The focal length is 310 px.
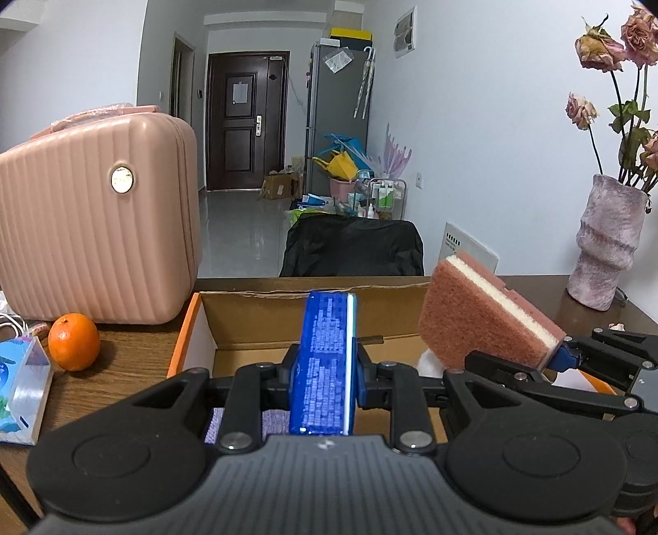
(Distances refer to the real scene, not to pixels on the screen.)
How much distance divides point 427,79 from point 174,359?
1837 mm

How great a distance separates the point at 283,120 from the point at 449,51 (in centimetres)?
329.3

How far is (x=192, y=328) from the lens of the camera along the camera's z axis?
0.230m

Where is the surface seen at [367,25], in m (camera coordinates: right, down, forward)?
(0.408, -2.531, 2.328)

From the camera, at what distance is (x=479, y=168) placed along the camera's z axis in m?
1.105

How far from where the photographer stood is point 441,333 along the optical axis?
19.7 centimetres

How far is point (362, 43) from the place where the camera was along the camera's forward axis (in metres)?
2.269

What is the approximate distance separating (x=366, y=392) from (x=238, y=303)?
0.207 metres

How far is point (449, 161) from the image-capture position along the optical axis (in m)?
1.329

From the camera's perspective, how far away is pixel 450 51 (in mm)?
1145

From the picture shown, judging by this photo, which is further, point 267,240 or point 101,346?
point 267,240

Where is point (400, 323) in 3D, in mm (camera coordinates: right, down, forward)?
(80, 53, 331)

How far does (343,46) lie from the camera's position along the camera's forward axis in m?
2.277

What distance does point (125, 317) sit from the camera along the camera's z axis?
291mm

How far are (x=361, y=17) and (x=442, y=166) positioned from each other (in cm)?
256.6

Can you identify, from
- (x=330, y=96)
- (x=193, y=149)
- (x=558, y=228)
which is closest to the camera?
(x=193, y=149)

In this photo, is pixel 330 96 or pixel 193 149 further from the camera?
pixel 330 96
